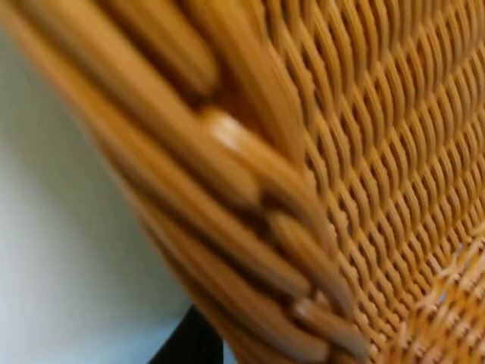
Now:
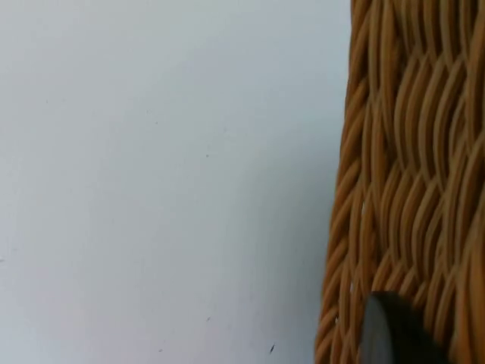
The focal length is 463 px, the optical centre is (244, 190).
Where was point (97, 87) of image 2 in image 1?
out of view
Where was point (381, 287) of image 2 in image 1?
moved
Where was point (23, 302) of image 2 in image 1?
out of view
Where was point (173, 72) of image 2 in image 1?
out of view
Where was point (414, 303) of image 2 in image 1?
on the gripper
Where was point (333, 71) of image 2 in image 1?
out of view
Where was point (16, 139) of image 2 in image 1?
out of view
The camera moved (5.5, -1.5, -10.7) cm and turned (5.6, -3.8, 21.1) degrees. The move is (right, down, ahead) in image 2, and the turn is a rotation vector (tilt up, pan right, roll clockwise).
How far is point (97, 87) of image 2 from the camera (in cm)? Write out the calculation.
Match in image 1: out of view, so can't triangulate
Depth by eye ≈ 23.1 cm
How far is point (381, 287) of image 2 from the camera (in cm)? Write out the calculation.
Match in image 1: it moved, so can't triangulate
Depth by eye ≈ 11.6 cm
